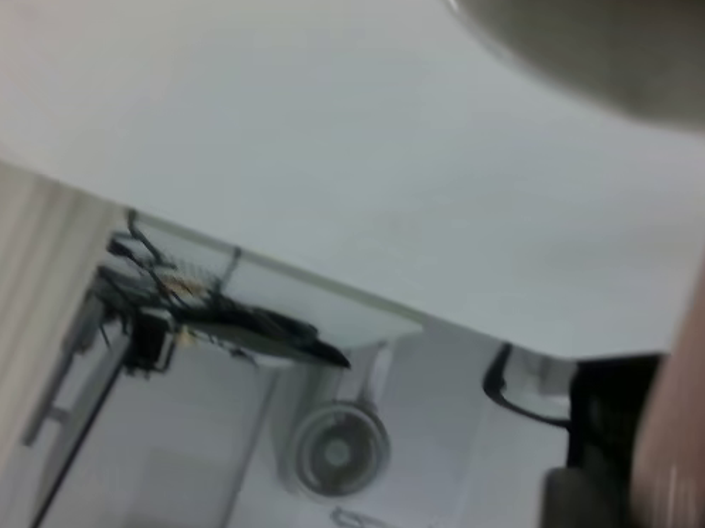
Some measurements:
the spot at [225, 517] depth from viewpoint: 3.30 meters
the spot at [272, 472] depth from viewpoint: 3.36 meters
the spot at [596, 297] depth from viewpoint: 0.54 meters
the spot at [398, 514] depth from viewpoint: 3.08 meters
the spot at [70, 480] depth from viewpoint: 3.18 meters
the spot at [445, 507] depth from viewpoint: 3.12 meters
